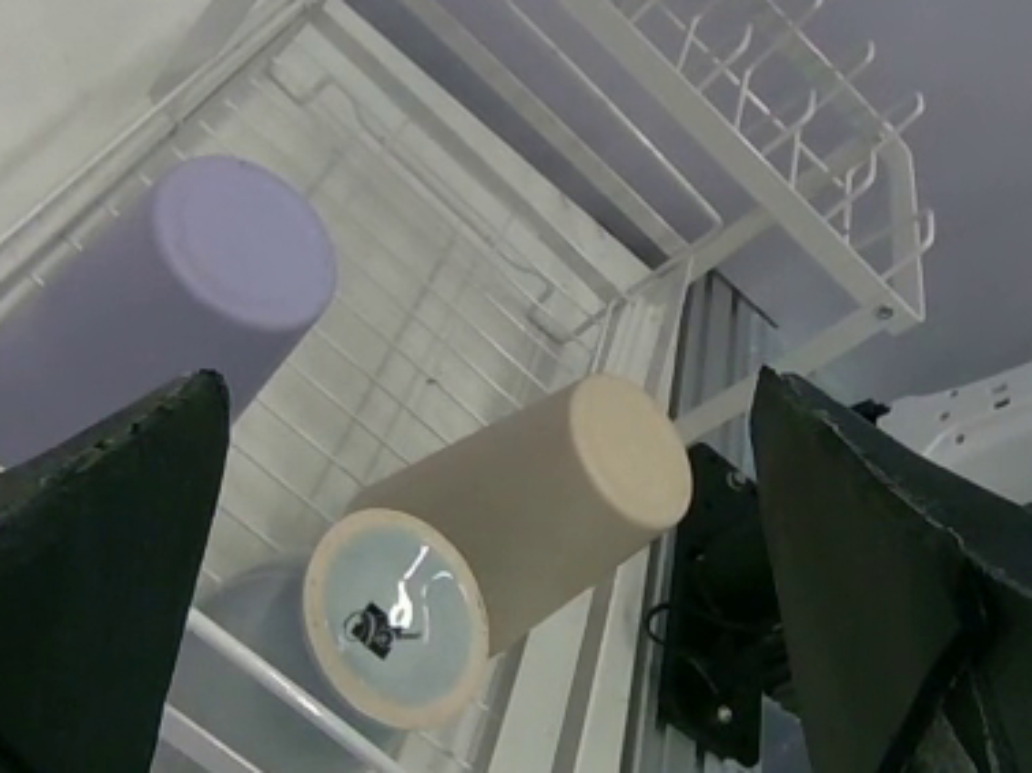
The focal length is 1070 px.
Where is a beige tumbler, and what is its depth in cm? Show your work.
Pixel: (555, 493)
Edges: (486, 427), (597, 582)
Apparent span = sqrt((597 - 486)^2 + (582 - 427)^2) = 191 px
Physical span ≈ 6.9 cm
Distance from the camera = focal length * physical span / apparent span = 1070 * 6.9 / 191 = 38.7 cm
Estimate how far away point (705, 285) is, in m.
0.85
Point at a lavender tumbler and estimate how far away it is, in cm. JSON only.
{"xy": [214, 271], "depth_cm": 29.7}
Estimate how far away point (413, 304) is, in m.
0.61
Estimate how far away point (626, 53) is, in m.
0.41
